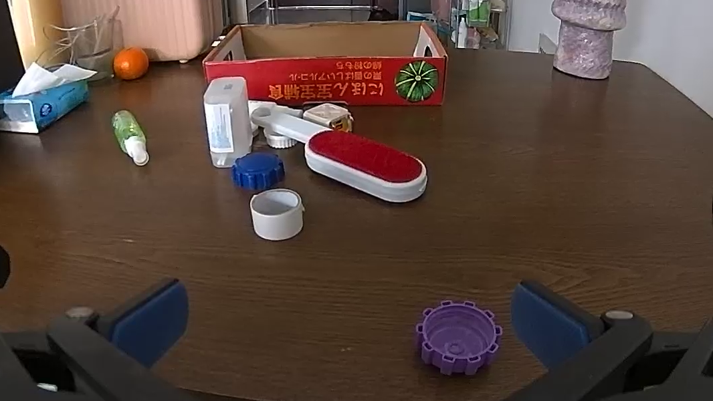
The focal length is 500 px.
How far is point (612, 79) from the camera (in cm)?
79.6
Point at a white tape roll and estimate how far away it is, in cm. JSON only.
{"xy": [277, 212], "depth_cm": 44.7}
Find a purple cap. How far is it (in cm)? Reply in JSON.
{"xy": [455, 333], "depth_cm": 31.1}
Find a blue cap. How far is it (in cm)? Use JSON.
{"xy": [258, 170], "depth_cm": 49.9}
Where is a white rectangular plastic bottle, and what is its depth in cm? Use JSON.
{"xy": [229, 125], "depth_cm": 51.4}
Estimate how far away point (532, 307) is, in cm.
11.7
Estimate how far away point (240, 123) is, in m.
0.524
